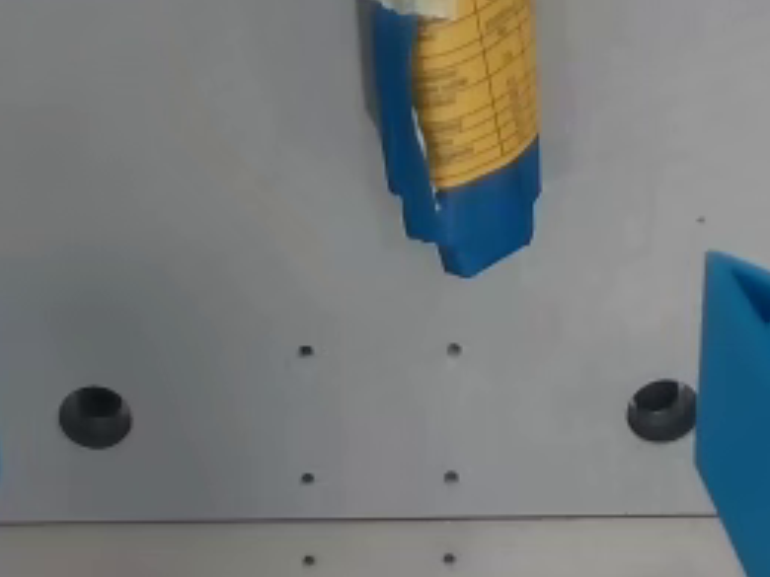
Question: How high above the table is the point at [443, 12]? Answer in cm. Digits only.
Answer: 3.6

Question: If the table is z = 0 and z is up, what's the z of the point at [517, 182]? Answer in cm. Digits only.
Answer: 2.7

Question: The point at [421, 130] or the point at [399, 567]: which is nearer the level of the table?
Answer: point at [399, 567]

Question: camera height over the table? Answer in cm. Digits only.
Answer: 38.6

